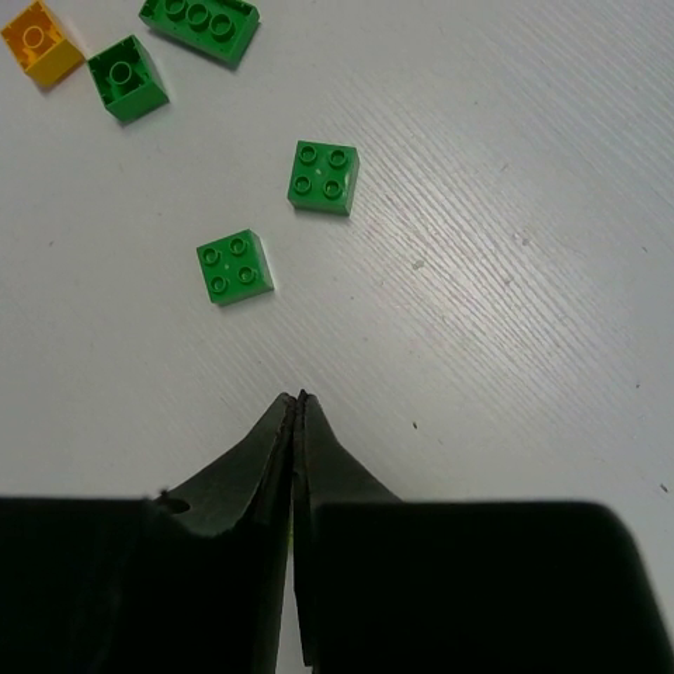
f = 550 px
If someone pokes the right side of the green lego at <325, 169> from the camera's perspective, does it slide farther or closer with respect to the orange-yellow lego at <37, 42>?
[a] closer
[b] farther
a
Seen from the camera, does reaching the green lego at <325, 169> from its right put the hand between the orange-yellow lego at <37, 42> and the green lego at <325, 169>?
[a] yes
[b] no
b
